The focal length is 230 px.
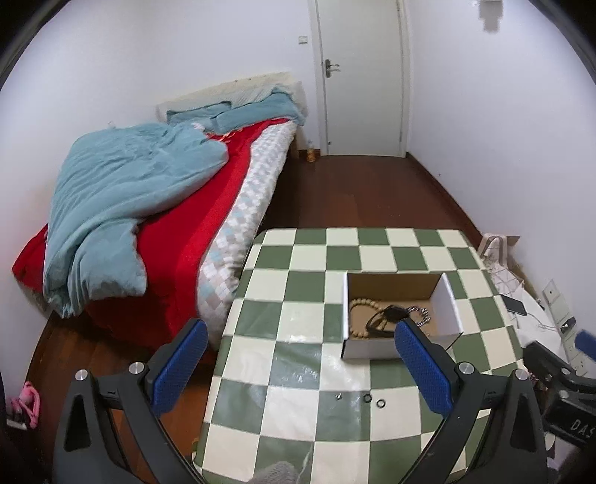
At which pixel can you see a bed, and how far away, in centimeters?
[156,208], 55.4 centimeters

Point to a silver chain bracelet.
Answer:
(422, 315)

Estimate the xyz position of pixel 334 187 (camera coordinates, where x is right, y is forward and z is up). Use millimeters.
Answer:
(260, 1669, 488)

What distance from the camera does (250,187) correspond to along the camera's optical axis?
75.2 cm

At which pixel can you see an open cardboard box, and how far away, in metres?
(443,302), 0.322 metres

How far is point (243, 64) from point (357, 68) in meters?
1.076

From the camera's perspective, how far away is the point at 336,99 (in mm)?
1813

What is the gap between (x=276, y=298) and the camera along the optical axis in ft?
1.363

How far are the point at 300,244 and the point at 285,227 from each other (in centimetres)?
82.0

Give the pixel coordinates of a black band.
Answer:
[387,315]

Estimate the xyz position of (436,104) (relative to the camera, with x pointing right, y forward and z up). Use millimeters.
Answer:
(1074, 1282, 1172)

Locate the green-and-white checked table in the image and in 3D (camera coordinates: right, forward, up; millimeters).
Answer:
(306, 282), at (12, 439, -59)

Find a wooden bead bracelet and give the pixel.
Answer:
(359, 303)

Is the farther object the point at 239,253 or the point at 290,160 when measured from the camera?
the point at 290,160

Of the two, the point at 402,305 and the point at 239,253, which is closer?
the point at 402,305

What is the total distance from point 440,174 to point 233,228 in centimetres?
168.6

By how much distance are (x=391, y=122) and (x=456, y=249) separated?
2010mm

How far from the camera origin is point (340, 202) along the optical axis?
1.503 m

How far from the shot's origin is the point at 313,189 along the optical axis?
65.79 inches

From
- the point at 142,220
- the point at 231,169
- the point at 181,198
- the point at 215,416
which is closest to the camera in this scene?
the point at 215,416

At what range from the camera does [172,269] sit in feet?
1.397

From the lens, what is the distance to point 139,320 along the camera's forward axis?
495 millimetres

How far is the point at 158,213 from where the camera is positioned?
0.585 meters
